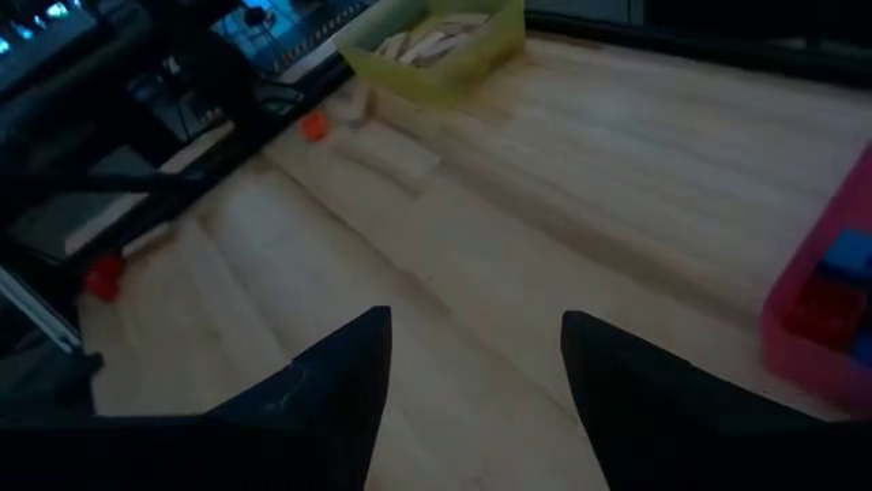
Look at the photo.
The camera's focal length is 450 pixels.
Query: Which way is the small blue block at (x=849, y=254) from the gripper, left or right?
Result: Right
Query: Give me the range from the camera to the small blue block at (x=849, y=254).
Result: 11.0 in
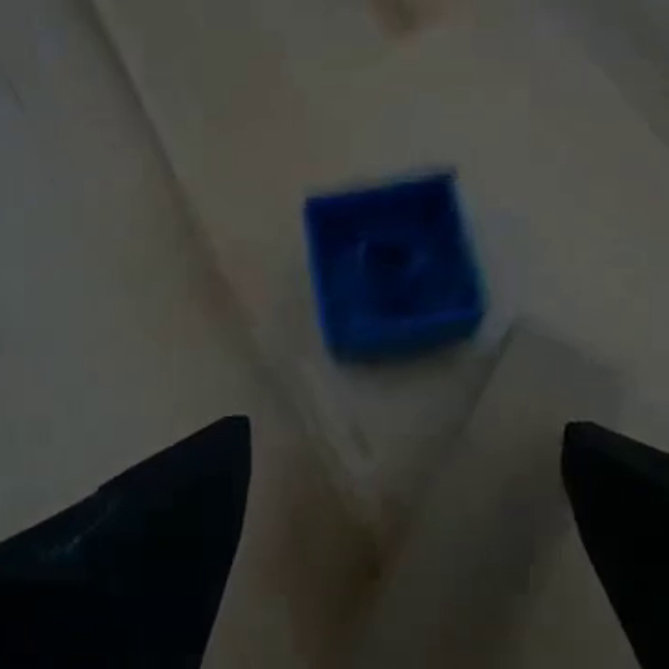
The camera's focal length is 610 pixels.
Query: Give me the range from the camera to the small blue four-stud plastic brick at (x=394, y=275).
Result: 5.0 in
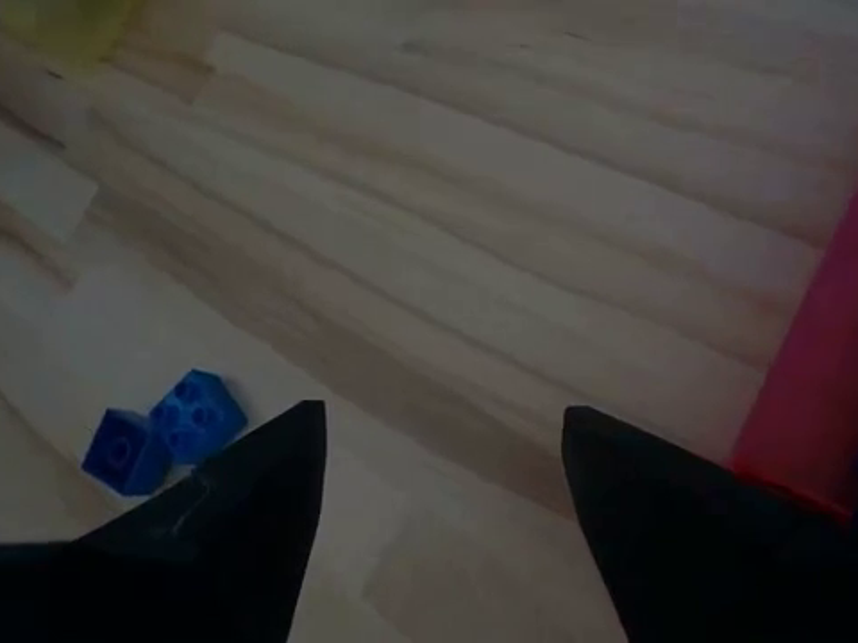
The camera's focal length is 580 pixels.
Query: Give me the range from the camera to the small blue brick at (x=127, y=461).
Result: 10.6 in
